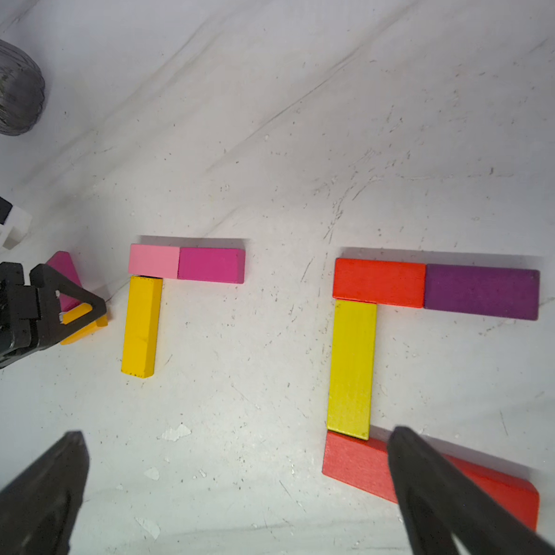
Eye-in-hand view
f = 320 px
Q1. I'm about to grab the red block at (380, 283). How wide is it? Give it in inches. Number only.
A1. 1.1

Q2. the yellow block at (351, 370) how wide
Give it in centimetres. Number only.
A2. 2.9

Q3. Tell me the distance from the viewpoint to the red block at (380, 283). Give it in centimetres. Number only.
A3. 22.6

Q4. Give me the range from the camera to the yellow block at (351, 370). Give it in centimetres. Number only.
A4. 22.9

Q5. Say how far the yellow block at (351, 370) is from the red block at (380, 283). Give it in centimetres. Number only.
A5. 6.2

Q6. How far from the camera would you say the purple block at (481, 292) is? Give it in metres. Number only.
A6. 0.202

